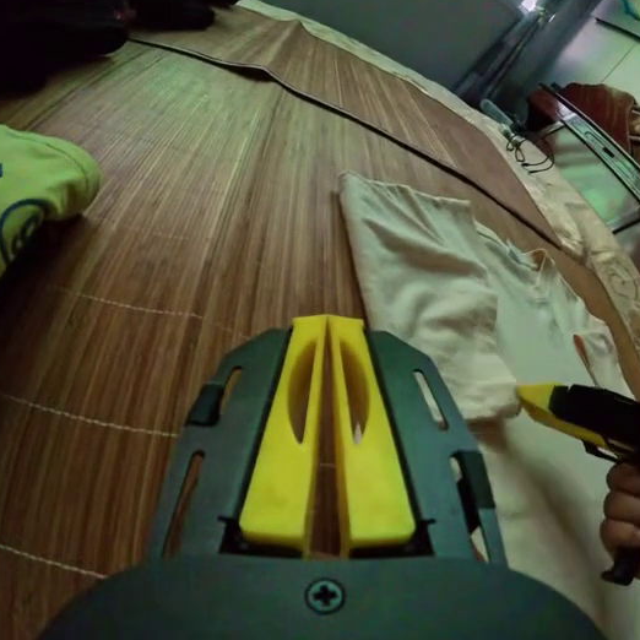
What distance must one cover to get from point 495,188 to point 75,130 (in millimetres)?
1372

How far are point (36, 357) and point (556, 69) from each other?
468.7 cm

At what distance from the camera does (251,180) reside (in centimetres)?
53.3

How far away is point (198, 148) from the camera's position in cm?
52.8

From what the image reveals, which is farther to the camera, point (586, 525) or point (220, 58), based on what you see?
point (220, 58)

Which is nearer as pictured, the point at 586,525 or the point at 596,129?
the point at 586,525

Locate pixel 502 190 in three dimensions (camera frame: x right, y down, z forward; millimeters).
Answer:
(750, -537, 1255)

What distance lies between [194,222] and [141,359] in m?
0.21

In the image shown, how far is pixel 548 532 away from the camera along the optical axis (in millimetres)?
399

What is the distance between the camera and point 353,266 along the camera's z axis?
538mm

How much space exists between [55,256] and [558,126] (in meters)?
3.40

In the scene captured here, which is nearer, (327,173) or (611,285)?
(327,173)

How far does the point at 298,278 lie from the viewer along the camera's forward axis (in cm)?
46.6

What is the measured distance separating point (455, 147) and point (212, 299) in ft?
4.33

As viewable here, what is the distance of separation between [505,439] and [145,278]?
0.55 m

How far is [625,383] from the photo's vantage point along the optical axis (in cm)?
85.2

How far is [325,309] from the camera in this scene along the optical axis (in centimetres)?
45.8

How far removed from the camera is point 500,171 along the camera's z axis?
1486 millimetres

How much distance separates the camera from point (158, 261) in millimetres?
376

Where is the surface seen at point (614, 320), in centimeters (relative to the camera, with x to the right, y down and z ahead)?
(128.3, -0.5, 117.5)

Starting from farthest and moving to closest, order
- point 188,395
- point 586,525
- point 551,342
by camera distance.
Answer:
point 551,342, point 586,525, point 188,395

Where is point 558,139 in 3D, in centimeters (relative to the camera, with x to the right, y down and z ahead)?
(196.4, -150.5, 222.2)

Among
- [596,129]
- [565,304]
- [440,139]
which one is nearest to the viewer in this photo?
[565,304]
